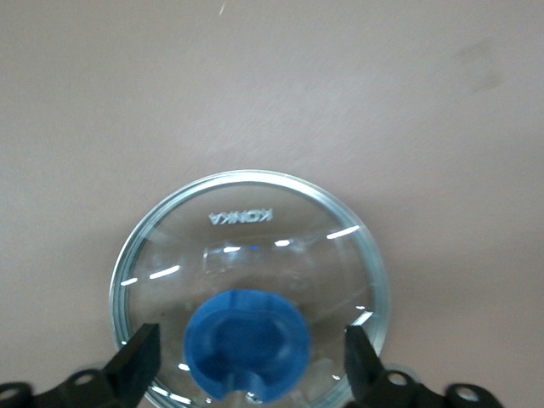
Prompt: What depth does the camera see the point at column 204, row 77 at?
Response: 20.0 centimetres.

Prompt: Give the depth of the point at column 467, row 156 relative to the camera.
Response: 20.6 centimetres.

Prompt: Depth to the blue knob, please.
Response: 17.7 centimetres.

